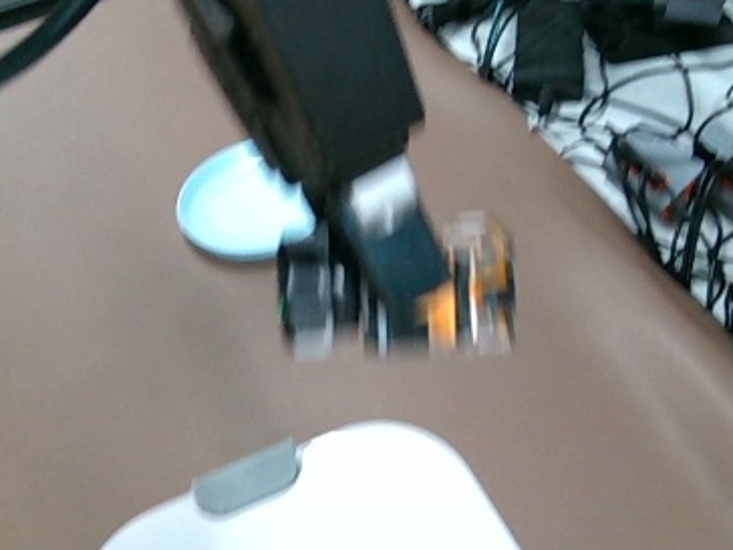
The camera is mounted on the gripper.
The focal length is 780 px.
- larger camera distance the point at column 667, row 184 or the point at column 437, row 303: point at column 667, row 184
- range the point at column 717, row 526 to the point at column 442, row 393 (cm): 23.0
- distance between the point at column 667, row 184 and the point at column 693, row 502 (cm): 32.6
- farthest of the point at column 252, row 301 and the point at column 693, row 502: point at column 252, row 301
